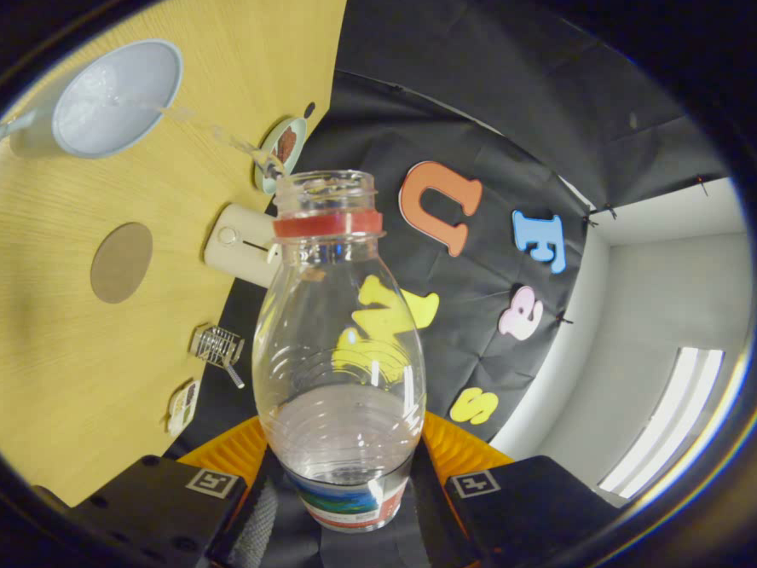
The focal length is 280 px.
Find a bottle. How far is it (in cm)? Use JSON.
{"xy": [335, 357], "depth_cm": 8.2}
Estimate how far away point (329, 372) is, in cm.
8.2
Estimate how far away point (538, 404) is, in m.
1.221
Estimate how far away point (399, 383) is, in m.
0.086
